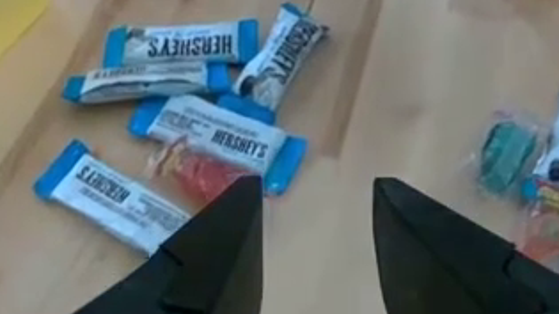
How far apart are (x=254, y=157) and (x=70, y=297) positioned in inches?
4.36

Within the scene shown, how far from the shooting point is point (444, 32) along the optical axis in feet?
1.199

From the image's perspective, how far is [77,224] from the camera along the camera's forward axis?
0.948 feet

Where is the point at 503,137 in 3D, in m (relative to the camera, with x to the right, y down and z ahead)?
(0.121, -0.011, 0.313)

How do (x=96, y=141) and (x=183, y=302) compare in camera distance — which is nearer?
(x=183, y=302)

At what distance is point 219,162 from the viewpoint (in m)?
0.300

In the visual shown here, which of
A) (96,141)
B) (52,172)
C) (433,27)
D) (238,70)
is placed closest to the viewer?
(52,172)

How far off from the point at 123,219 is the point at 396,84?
0.572 feet

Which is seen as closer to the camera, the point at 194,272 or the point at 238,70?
the point at 194,272

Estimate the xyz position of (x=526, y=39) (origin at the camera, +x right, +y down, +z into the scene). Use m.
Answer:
(0.158, -0.075, 0.364)

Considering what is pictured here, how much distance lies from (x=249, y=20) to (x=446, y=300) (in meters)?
0.301

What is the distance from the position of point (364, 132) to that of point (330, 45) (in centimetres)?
6.7

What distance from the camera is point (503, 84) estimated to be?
0.345 metres

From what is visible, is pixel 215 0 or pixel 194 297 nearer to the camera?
pixel 194 297

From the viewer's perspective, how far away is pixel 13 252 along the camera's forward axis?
0.280 metres

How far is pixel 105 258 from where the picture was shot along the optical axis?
0.281 m

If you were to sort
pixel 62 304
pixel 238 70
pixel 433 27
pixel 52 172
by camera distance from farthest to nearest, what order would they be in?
1. pixel 433 27
2. pixel 238 70
3. pixel 52 172
4. pixel 62 304

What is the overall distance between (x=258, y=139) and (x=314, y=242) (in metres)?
0.062

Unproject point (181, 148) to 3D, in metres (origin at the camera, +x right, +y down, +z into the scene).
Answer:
(-0.051, -0.005, 0.301)

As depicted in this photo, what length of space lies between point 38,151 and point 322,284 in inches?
6.59

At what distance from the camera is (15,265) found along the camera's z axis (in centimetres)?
27.7

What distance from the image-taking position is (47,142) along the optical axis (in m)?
0.314

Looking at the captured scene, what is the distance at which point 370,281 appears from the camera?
27.9 cm
